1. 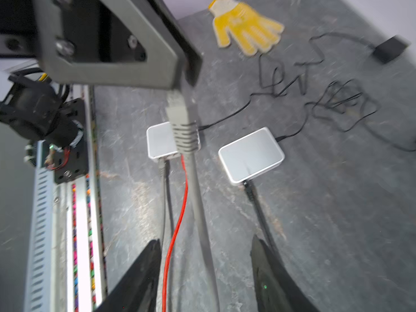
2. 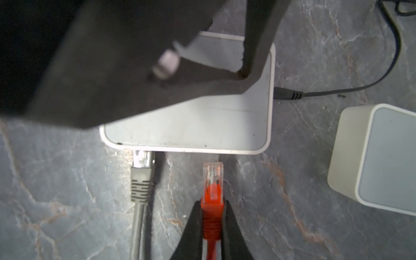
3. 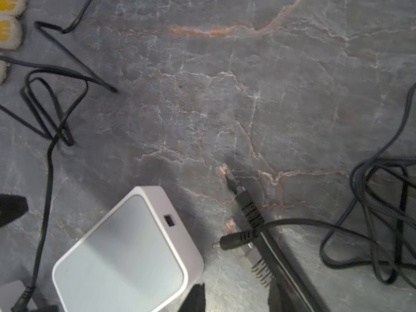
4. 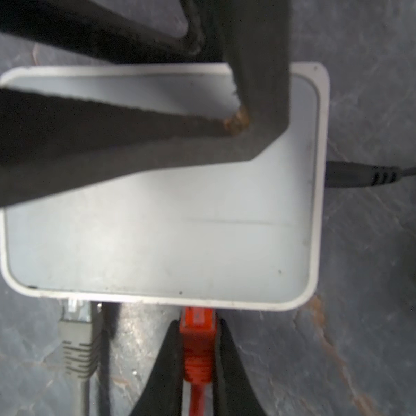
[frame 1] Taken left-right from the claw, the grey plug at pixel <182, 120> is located 0.9 centimeters to the left.
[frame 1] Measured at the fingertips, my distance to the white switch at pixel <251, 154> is 26.8 centimeters.
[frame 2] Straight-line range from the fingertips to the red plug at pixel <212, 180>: 2.3 centimeters.
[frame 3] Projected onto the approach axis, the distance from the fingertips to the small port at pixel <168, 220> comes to 6.3 centimeters.
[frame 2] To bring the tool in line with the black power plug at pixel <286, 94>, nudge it right.
